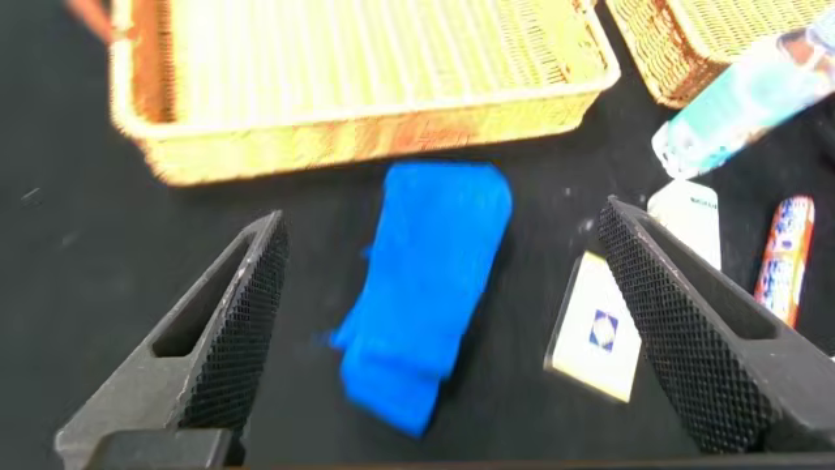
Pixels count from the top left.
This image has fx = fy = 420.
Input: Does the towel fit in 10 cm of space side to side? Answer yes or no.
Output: yes
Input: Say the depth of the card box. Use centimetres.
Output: roughly 31.2 cm
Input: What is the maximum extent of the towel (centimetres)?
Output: roughly 18.4 cm
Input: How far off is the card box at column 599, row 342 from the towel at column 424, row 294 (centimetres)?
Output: roughly 14.0 cm
